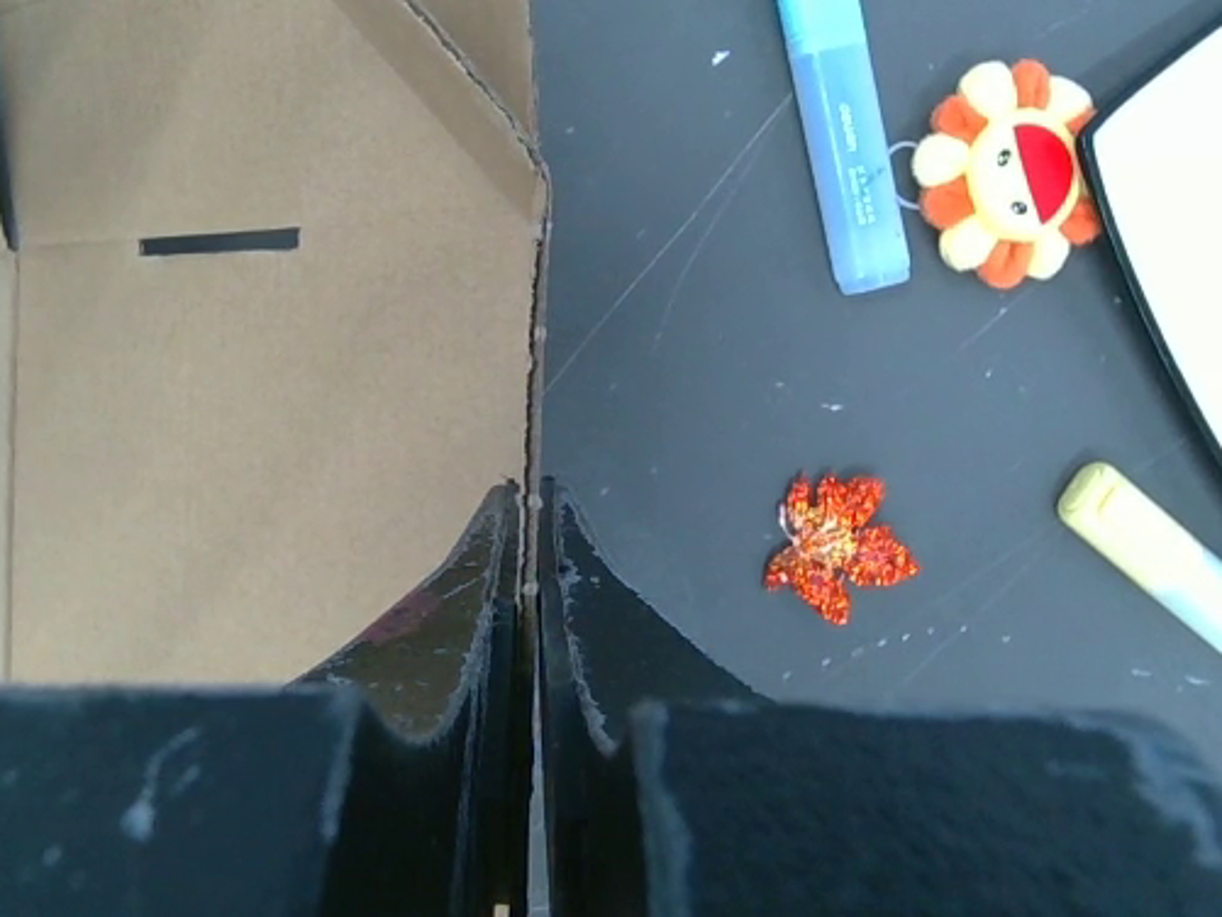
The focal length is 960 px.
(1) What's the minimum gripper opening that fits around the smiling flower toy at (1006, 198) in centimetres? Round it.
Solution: 5 cm
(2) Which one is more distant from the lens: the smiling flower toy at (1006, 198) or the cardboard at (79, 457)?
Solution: the smiling flower toy
